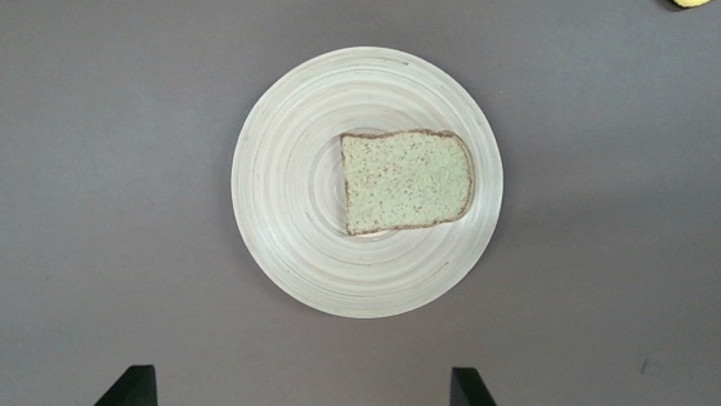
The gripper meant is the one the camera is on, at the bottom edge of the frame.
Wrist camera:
The plate near column 352, row 89 — how far ahead of the fingertips along the approach axis? Answer in millimeters. A rough figure will do.
Answer:
In the gripper's forward direction, the gap from the tips to the plate near column 352, row 89 measures 412 millimeters.
I need to point straight at the plate near column 352, row 89. How much left/right, how much up/down? Answer in millimeters. A rough figure will do.
Answer:
To face the plate near column 352, row 89 head-on, the hand should translate 29 millimeters to the right and 160 millimeters up.
